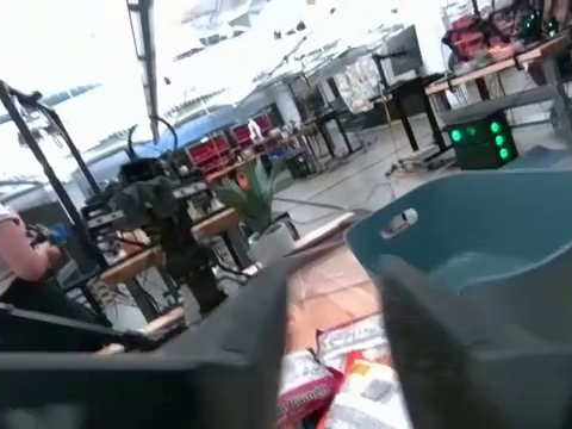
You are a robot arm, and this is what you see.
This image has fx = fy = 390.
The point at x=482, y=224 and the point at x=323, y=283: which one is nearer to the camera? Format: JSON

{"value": "point at x=482, y=224"}

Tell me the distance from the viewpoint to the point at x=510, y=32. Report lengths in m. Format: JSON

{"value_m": 3.068}

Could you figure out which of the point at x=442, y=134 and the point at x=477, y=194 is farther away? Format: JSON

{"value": "point at x=442, y=134"}

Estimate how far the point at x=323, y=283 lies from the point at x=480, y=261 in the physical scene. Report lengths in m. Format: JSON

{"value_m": 0.260}

